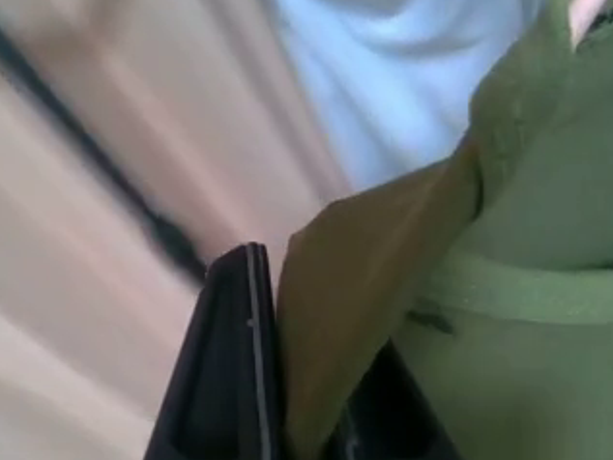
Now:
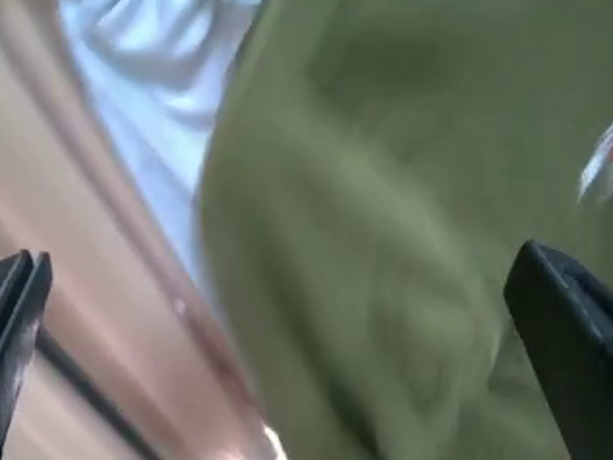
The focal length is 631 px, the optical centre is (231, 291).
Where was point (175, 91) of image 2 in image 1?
[376, 17]
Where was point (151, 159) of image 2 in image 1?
[340, 93]
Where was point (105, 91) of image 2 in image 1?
[296, 17]
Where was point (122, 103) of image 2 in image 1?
[317, 34]
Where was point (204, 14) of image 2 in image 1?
out of view
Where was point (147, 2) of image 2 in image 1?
out of view
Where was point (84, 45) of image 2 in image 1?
out of view
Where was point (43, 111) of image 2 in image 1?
[228, 41]
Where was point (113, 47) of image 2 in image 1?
out of view
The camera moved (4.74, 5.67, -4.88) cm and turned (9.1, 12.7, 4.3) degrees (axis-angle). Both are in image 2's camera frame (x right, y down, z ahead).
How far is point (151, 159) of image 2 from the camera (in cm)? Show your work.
In image 1: (340, 93)
Lens distortion: small
Without the rotation = (340, 93) rotated by (-9.1, -12.7, -4.3) degrees = (187, 198)
Parallax in y = 198 - 159 = 39 px
Pixels from centre = 198 - 291 = -93 px
Depth = (focal length * move down - pixels from centre * move ahead) / parallax = (631 * 5.67 - (-93) * (-4.88)) / 39 = (3577.77 - 453.84) / 39 = 3123.93 / 39 = 80.1 cm
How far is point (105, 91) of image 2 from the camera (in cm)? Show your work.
In image 1: (296, 17)
Lens distortion: small
Without the rotation = (296, 17) rotated by (-9.1, -12.7, -4.3) degrees = (140, 130)
Parallax in y = 130 - 91 = 39 px
Pixels from centre = 130 - 291 = -161 px
Depth = (focal length * move down - pixels from centre * move ahead) / parallax = (631 * 5.67 - (-161) * (-4.88)) / 39 = (3577.77 - 785.68) / 39 = 2792.09 / 39 = 71.6 cm
